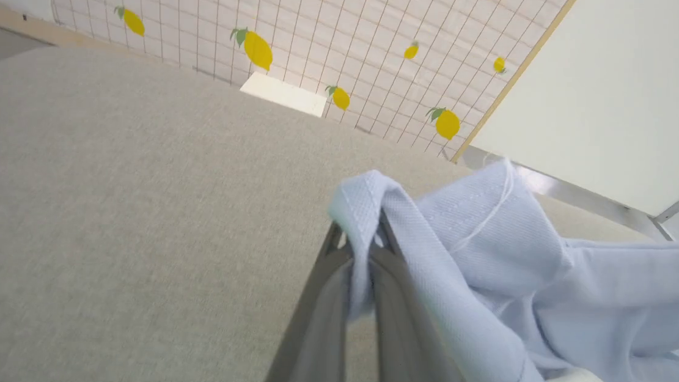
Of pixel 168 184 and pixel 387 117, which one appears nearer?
pixel 168 184

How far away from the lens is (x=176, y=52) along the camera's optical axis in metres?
0.865

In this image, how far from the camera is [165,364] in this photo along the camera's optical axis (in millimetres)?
172

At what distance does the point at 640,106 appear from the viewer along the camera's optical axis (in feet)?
3.169

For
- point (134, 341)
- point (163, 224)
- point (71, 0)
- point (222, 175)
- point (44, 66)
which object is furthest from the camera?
point (71, 0)

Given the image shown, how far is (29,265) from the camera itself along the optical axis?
0.600 ft

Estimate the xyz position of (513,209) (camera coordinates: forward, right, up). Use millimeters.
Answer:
(134, 80, -9)

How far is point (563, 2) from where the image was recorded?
0.674m

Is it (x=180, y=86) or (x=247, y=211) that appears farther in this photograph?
(x=180, y=86)

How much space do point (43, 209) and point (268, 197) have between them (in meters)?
0.160

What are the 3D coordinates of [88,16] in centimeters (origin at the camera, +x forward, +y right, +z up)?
(82.1, -70.6, 49.0)

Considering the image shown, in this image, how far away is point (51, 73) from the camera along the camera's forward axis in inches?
12.54

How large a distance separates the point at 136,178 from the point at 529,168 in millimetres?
1345

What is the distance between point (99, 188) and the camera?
0.768 feet

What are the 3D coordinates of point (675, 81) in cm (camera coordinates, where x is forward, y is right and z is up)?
(89.2, 110.6, 36.1)

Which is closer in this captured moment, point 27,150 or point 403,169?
point 27,150

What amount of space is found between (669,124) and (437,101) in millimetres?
923

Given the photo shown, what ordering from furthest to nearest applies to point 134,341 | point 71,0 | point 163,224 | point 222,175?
1. point 71,0
2. point 222,175
3. point 163,224
4. point 134,341

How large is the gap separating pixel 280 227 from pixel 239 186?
0.057 meters

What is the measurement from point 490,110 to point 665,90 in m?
0.655

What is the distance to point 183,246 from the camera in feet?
0.726

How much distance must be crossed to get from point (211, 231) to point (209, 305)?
59mm

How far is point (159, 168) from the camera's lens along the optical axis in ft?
0.867
